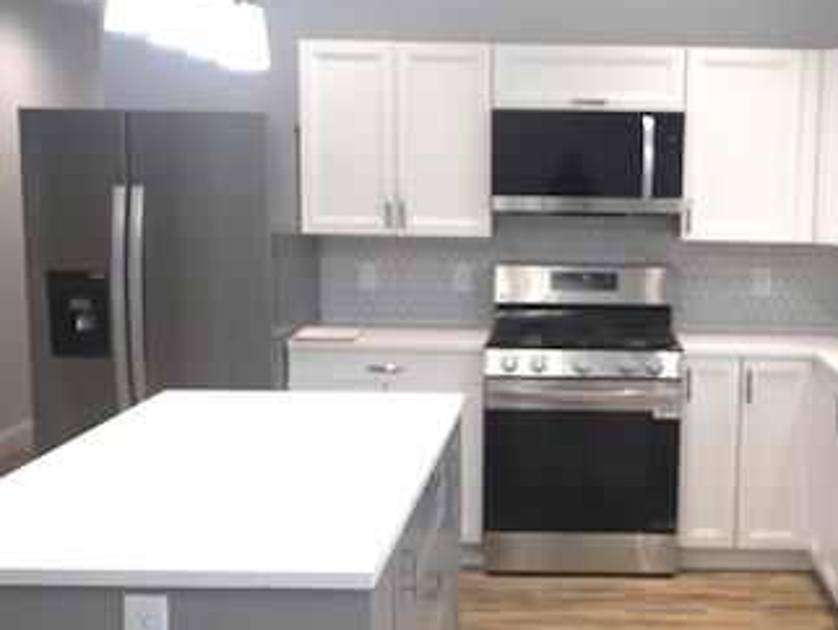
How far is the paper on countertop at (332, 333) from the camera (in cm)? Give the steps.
Opposite edges: (294, 332), (361, 335)
True size ≈ 26.7 cm
Size in pixels = √((361 - 294)² + (335 - 332)²) = 67 px
Focal length ≈ 1120 px
Distance = focal length · true size / size in pixels = 1120 · 26.7 / 67 = 446.3 cm
